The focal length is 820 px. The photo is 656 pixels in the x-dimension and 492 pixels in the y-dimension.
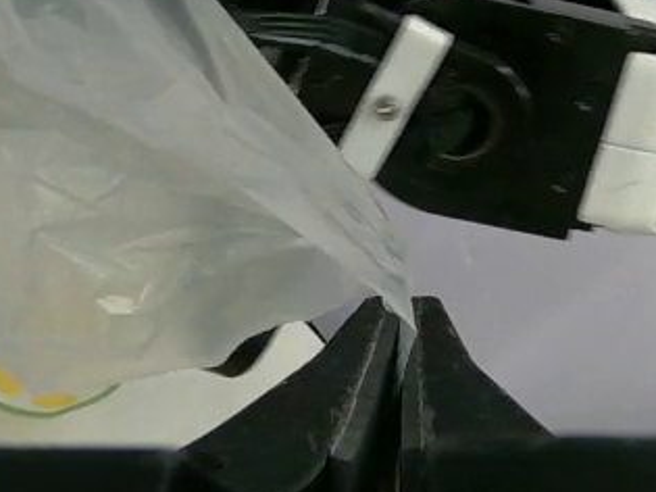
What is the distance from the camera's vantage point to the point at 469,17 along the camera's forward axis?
182mm

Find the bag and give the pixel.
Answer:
(28, 121)

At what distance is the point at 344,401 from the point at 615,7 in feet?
0.484

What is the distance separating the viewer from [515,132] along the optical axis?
7.58 inches

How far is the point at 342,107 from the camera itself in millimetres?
189

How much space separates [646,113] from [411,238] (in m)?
0.396

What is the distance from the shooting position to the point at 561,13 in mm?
180

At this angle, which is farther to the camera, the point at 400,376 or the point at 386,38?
the point at 386,38

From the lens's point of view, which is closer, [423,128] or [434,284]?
[423,128]

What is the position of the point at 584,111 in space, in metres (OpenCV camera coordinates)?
(0.062, -0.033, 0.190)

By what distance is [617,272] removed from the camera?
1.916 feet

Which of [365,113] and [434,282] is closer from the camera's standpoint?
[365,113]

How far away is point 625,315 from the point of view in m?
0.606

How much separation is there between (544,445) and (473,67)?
0.159 meters

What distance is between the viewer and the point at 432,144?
19.3 centimetres

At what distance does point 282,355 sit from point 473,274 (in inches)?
6.25

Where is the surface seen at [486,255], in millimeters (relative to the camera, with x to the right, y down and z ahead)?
(116, 7, 588)

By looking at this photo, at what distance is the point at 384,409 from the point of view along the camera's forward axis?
3.70 inches
